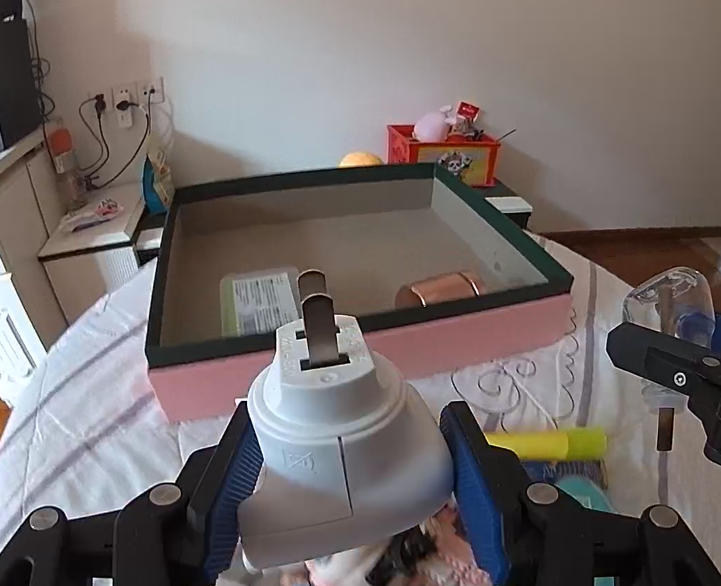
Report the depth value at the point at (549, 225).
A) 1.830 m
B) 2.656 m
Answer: A) 1.830 m
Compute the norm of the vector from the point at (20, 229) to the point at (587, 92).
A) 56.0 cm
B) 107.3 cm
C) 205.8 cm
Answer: C) 205.8 cm
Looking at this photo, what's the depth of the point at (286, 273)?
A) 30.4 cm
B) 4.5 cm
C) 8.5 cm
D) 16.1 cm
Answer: A) 30.4 cm
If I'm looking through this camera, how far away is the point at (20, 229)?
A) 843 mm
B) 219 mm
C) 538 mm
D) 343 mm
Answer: A) 843 mm
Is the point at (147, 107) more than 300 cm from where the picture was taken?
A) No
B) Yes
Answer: A) No
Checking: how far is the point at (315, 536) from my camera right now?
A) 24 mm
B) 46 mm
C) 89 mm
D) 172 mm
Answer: C) 89 mm
